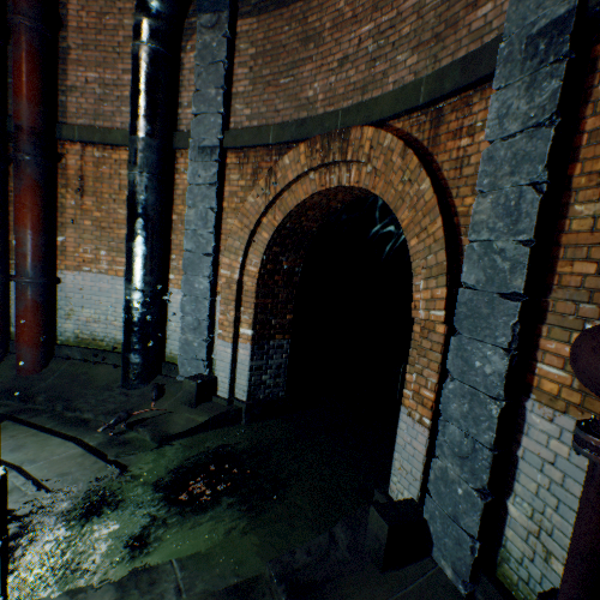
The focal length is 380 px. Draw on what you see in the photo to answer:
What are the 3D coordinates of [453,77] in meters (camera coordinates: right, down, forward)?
(1.45, -2.07, 3.63)

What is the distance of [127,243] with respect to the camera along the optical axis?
7.12m

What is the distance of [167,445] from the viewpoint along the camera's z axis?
229 inches

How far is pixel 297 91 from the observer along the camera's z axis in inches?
234

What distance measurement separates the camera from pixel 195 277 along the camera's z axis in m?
7.09

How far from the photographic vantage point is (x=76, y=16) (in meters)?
7.68

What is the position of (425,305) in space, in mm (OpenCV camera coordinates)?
(1248, 64, 3707)

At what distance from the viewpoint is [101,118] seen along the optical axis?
306 inches

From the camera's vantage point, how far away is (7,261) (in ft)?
26.7

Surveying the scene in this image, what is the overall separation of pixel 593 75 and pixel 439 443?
116 inches

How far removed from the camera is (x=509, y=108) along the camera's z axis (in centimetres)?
287

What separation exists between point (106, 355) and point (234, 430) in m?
3.36

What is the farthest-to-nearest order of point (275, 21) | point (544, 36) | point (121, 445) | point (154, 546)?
point (275, 21)
point (121, 445)
point (154, 546)
point (544, 36)

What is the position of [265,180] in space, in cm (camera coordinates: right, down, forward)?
(-50, -183, 618)

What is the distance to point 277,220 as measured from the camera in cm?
625

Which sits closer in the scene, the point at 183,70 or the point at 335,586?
the point at 335,586

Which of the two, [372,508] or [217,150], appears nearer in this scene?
[372,508]

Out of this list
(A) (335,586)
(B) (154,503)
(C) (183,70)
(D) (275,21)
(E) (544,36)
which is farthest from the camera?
(C) (183,70)

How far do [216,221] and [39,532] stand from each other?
486cm

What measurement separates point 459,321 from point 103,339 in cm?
732

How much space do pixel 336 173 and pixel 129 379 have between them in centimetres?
523

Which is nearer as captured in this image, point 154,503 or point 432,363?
point 432,363

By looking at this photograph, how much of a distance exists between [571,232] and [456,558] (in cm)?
268
